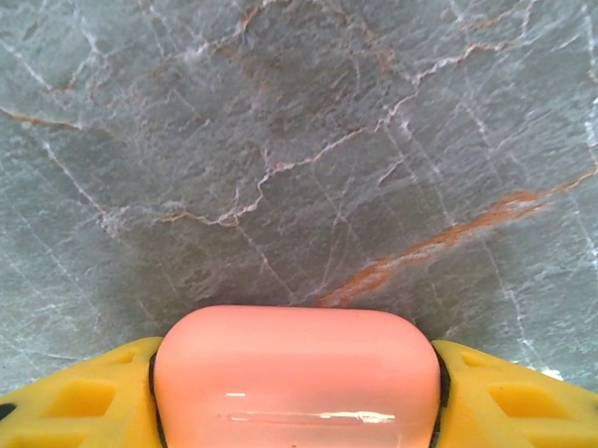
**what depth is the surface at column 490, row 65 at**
2.6 in.

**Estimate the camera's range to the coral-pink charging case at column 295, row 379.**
2.9 in.

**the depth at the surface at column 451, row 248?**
3.2 in.

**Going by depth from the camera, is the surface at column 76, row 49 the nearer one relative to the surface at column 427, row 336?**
Yes.

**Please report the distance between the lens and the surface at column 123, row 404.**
2.5 in.

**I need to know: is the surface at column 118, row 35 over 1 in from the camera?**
Yes.

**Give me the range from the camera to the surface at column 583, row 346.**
3.6 in.

